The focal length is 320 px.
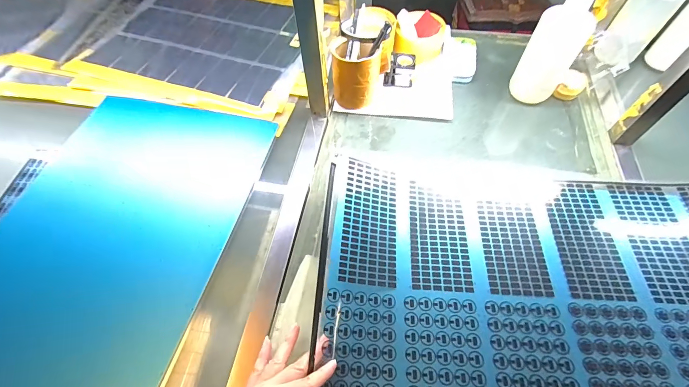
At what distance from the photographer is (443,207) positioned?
48.2 cm

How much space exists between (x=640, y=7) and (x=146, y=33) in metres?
0.991

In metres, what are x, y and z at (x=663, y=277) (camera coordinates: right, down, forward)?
(0.417, 0.110, 0.424)

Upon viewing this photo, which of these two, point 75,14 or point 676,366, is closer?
point 676,366

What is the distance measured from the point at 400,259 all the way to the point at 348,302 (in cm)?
9.3

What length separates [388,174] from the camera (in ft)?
1.611

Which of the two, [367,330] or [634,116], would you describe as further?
[634,116]

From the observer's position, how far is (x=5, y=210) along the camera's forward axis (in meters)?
0.498

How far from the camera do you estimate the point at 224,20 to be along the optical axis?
74.5 cm

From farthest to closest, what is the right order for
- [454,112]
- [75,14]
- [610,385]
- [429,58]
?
[75,14] → [429,58] → [454,112] → [610,385]

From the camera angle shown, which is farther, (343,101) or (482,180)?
(343,101)

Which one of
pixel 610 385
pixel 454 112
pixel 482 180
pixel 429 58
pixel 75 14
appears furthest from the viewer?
pixel 75 14

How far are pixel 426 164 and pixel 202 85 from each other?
0.445 metres

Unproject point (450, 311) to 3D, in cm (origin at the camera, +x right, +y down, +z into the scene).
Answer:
(13.2, 14.7, 40.4)

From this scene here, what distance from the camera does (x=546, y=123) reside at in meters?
0.589

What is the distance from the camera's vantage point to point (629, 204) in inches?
18.98

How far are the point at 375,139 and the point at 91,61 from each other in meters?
0.620

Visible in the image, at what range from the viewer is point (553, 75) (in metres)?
0.563

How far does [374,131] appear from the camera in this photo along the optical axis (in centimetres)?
57.2

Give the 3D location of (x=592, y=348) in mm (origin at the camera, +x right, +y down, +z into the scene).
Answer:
(292, 182, 380)

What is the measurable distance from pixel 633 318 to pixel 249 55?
753mm

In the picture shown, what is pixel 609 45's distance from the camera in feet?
2.090

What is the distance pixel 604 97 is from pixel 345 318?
0.762 metres
